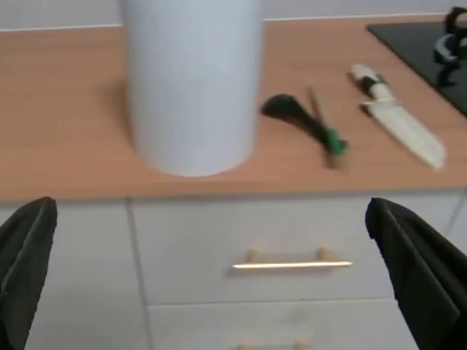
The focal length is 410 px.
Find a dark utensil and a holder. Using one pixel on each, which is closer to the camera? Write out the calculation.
Dark utensil: pixel (306, 116), depth ~ 49.3 cm
Holder: pixel (192, 74), depth ~ 36.8 cm
Comparison: 36.8 < 49.3
Answer: holder
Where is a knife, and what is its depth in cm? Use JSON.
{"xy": [397, 114], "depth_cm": 50.5}
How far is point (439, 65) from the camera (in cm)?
62.6
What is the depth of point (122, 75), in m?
0.660
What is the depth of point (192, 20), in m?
0.339
